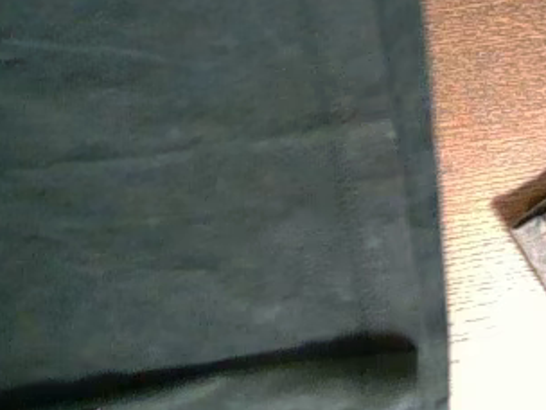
**What depth does the camera see point 63,349 at in m?**
~0.255 metres

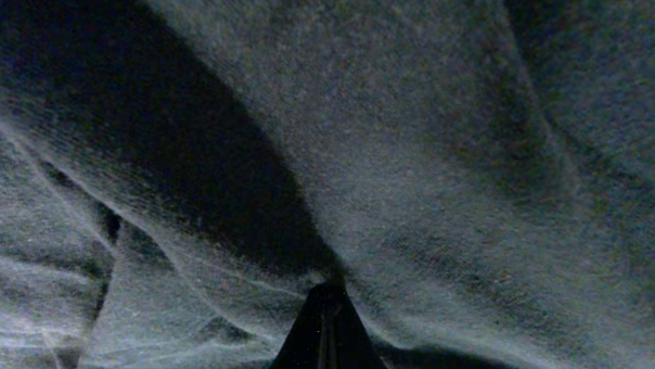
**What depth does the camera see point 581,183 at in m?**
~0.069 metres

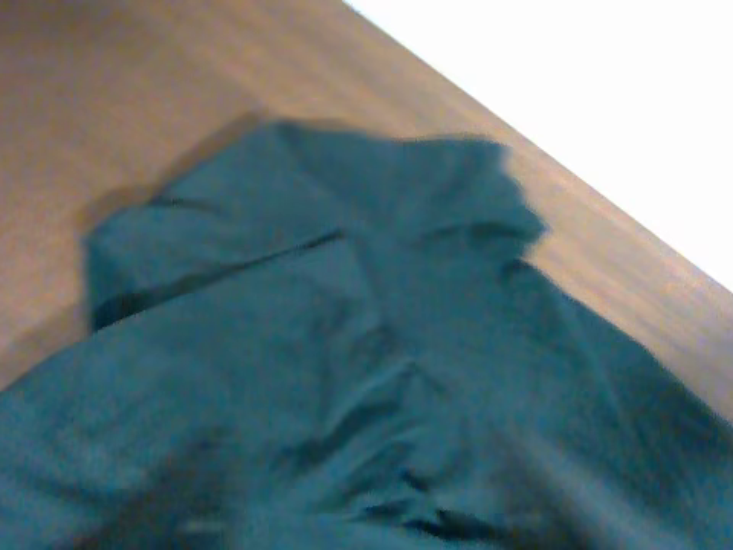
**What depth does the camera see the shirt located at 335,381 at in m?**
~0.352 metres

